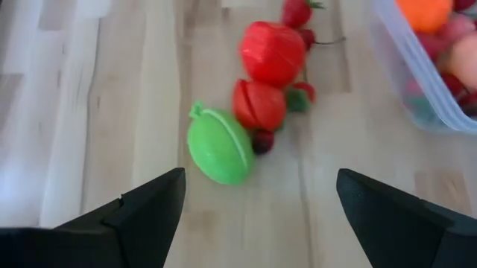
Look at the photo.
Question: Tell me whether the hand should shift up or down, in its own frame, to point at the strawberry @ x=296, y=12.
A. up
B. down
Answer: A.

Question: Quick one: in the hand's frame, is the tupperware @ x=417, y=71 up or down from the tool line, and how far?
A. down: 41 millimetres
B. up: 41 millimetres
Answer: B.

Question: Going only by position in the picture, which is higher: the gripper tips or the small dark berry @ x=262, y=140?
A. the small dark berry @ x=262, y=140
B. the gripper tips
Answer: A.

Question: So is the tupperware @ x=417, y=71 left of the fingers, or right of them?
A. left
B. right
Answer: B.

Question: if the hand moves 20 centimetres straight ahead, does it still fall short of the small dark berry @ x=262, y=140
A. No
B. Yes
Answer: A.

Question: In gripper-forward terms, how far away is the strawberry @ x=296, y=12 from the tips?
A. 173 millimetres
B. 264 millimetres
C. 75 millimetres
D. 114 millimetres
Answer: A.

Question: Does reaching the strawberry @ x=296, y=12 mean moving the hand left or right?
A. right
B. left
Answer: A.

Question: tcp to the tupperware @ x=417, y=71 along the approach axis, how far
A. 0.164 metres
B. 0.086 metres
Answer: B.

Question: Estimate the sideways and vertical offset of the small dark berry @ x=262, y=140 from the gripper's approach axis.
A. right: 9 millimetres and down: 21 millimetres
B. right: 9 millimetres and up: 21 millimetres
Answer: A.

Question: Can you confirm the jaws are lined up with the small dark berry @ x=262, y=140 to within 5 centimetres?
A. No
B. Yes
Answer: B.

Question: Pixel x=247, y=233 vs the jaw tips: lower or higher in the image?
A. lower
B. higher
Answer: A.

